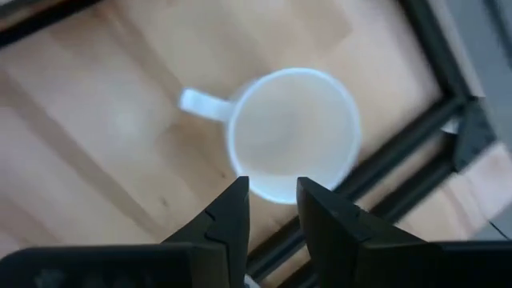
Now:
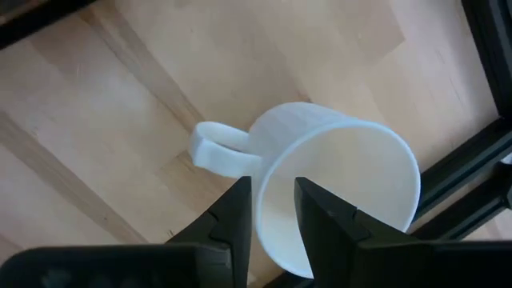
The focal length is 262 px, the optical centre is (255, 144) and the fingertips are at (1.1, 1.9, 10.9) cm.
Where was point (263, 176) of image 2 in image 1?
[230, 117]
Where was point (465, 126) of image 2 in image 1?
[414, 104]
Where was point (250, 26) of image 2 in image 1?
[228, 20]
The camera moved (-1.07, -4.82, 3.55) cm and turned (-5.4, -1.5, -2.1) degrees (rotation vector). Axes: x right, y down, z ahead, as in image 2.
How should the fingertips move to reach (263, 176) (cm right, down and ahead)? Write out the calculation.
Same point in image 1: (230, 117)
Lens distortion: small
With the camera's turn undone = (230, 117) rotated by (5.4, 1.5, 2.1) degrees = (238, 91)
Parallax in y = 91 - 176 = -85 px
Pixels from centre = 91 - 144 = -53 px
Depth = (focal length * move down - pixels from centre * move ahead) / parallax = (262 * (-4.82) - (-53) * 3.55) / (-85) = (-1262.84 - (-188.15)) / (-85) = -1074.69 / (-85) = 12.6 cm
Right of the camera = (x - centre x) * depth / focal length = (263 - 255) * 12.6 / 262 = 0.4 cm
Down from the camera = (y - centre y) * depth / focal length = (176 - 144) * 12.6 / 262 = 1.5 cm
From the fingertips = (right, down, depth) - fingertips = (0.4, 1.5, 12.6) - (1.1, 1.9, 10.9) = (-0.7, -0.4, 1.7) cm
Between the fingers? no
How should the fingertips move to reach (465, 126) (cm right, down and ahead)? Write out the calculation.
Same point in image 1: (414, 104)
Lens distortion: small
With the camera's turn undone = (414, 104) rotated by (5.4, 1.5, 2.1) degrees = (428, 84)
Parallax in y = 84 - 126 = -42 px
Pixels from centre = 84 - 144 = -60 px
Depth = (focal length * move down - pixels from centre * move ahead) / parallax = (262 * (-4.82) - (-60) * 3.55) / (-42) = (-1262.84 - (-213)) / (-42) = -1049.84 / (-42) = 25.0 cm
Right of the camera ≈ 20.4 cm
Down from the camera ≈ -1.7 cm
From the fingertips = (right, down, depth) - fingertips = (20.4, -1.7, 25.0) - (1.1, 1.9, 10.9) = (19.3, -3.6, 14.1) cm
Between the fingers? no
